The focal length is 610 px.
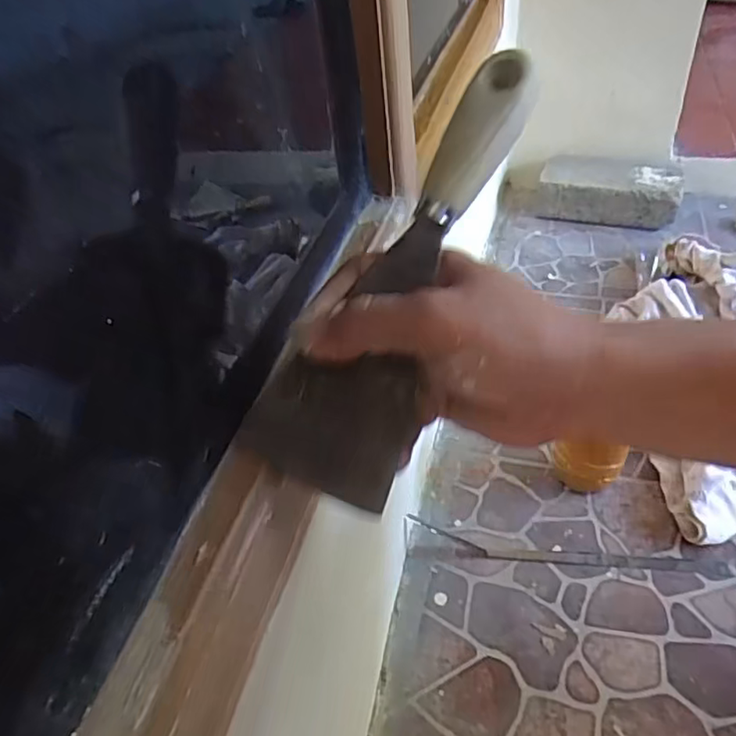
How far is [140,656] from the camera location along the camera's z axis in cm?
19.5

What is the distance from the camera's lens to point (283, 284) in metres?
0.860

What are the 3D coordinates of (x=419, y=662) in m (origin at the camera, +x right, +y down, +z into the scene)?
(0.042, 0.240, 0.498)

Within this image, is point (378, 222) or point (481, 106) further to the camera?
point (378, 222)

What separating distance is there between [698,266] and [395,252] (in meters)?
0.680

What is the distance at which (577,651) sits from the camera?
495 mm

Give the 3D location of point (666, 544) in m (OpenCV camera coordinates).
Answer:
(0.271, 0.161, 0.554)

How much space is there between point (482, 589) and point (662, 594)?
0.152m

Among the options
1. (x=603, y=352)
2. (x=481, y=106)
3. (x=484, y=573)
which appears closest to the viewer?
(x=603, y=352)

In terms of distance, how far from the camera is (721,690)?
46.6 cm

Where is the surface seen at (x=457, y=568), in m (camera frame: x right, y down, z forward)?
(0.082, 0.183, 0.556)

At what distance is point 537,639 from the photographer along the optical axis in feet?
1.655

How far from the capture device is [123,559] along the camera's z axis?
0.197 m

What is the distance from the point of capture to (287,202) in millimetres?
1073

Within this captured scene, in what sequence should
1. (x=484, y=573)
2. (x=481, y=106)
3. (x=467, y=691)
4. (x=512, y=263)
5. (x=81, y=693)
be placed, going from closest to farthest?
(x=81, y=693), (x=481, y=106), (x=467, y=691), (x=484, y=573), (x=512, y=263)

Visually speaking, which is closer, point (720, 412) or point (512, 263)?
point (720, 412)

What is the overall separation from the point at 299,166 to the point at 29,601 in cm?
110.0

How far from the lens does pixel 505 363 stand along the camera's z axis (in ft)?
0.722

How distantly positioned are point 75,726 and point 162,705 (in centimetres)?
2.5

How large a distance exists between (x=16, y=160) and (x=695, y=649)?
2.278 meters

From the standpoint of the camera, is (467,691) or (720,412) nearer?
(720,412)

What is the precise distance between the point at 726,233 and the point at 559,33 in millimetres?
377

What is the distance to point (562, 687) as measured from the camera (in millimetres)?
477
